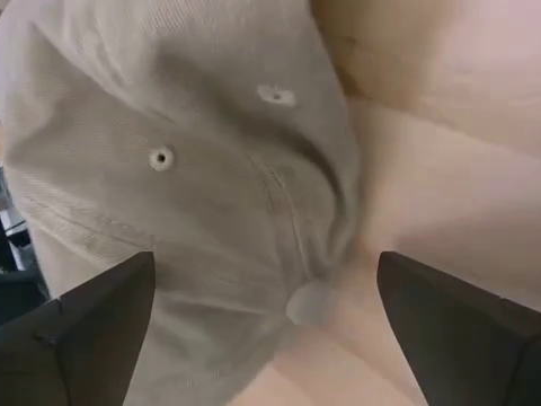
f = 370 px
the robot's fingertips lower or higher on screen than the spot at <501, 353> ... Higher.
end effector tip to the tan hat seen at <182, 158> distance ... 4.1 centimeters.
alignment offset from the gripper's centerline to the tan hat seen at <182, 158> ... 2.6 centimeters left and 3.2 centimeters up.
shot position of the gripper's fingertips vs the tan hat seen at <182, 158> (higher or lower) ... Lower.
